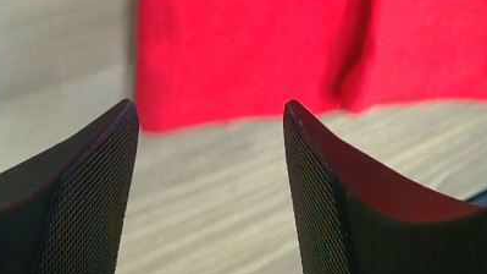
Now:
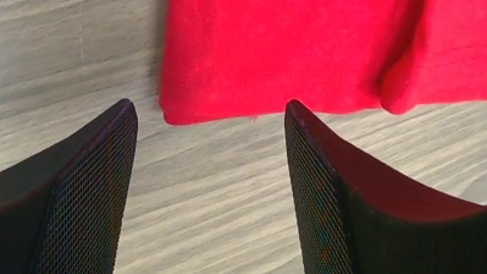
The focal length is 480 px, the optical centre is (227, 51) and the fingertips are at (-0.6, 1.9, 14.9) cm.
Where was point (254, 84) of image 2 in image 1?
[221, 94]
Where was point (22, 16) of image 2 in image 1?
[7, 39]
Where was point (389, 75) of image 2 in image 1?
[347, 80]
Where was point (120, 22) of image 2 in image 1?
[95, 42]
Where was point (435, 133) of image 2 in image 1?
[401, 133]
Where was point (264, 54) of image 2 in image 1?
[229, 65]
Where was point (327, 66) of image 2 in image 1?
[288, 74]
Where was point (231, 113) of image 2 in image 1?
[202, 120]
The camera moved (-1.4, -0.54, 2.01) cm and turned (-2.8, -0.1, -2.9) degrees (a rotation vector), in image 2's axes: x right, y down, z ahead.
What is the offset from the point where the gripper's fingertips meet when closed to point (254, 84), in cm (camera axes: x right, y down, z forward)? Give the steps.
Match in image 1: (221, 94)
Lens distortion: small
With the camera's turn undone = (221, 94) rotated by (2.8, 0.1, 2.9) degrees = (220, 70)
Shift in x = 220 - 254 = -34 px
Pixels from centre = 220 - 227 = -7 px
Depth = (focal length * move right - pixels from centre * move ahead) / shift = (480 * (-1.4) - (-7) * 2.01) / (-34) = (-672 - (-14.07)) / (-34) = -657.93 / (-34) = 19.4 cm
Right of the camera = (x - centre x) * depth / focal length = (254 - 227) * 19.4 / 480 = 1.1 cm
Down from the camera = (y - centre y) * depth / focal length = (84 - 51) * 19.4 / 480 = 1.3 cm
From the fingertips = (right, down, depth) - fingertips = (1.1, 1.3, 19.4) - (-0.6, 1.9, 14.9) = (1.7, -0.6, 4.5) cm
If I closed now, would that point be between the fingertips? no
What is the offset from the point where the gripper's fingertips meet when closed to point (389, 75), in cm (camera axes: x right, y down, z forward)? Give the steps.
Match in image 1: (347, 80)
Lens distortion: small
With the camera's turn undone = (347, 80) rotated by (2.8, 0.1, 2.9) degrees = (347, 63)
Shift in x = 347 - 389 = -42 px
Pixels from centre = 347 - 227 = 120 px
Depth = (focal length * move right - pixels from centre * move ahead) / shift = (480 * (-1.4) - 120 * 2.01) / (-42) = (-672 - 241.2) / (-42) = -913.2 / (-42) = 21.7 cm
Right of the camera = (x - centre x) * depth / focal length = (389 - 227) * 21.7 / 480 = 7.3 cm
Down from the camera = (y - centre y) * depth / focal length = (75 - 51) * 21.7 / 480 = 1.1 cm
From the fingertips = (right, down, depth) - fingertips = (7.3, 1.1, 21.7) - (-0.6, 1.9, 14.9) = (7.9, -0.8, 6.8) cm
If I closed now, would that point be between the fingertips? no
